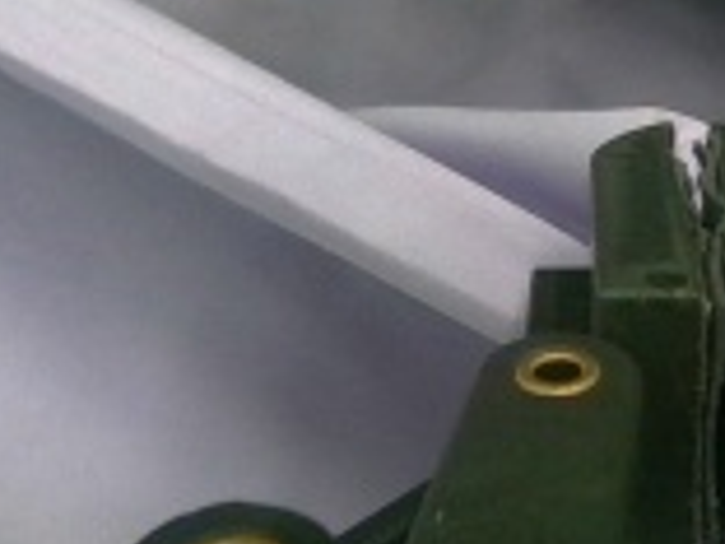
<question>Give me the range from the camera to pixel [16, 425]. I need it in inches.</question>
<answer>around 8.4 inches</answer>
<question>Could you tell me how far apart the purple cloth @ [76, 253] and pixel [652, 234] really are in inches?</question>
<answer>around 5.8 inches</answer>
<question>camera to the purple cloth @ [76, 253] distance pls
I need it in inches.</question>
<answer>around 8.3 inches</answer>
